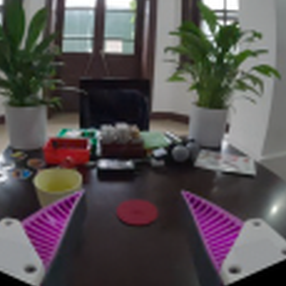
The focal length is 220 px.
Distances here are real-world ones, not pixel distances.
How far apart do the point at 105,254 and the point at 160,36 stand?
12.313 ft

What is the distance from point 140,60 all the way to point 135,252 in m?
4.089

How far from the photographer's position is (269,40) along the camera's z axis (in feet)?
3.910

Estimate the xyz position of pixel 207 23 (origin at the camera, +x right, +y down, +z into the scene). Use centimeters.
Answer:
(27.7, -48.1, 77.2)

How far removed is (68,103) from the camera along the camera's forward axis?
4056 mm

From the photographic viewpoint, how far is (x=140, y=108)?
127.5 centimetres

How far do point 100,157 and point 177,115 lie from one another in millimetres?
3528

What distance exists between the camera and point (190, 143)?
2.404ft

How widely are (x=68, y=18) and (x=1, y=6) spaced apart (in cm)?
137.3

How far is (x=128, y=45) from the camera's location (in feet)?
12.742

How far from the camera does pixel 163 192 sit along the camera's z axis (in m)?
0.552

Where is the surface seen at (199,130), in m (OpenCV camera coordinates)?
(0.229, -0.045, 0.849)

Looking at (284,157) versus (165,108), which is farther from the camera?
(165,108)

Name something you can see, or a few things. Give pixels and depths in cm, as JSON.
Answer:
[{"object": "dark bench", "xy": [130, 260], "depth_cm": 34.1}]

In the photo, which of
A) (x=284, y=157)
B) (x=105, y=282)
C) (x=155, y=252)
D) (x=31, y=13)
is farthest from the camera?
(x=31, y=13)

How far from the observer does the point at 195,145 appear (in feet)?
2.345

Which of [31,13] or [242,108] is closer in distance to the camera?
[242,108]

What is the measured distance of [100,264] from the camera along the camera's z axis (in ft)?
1.058
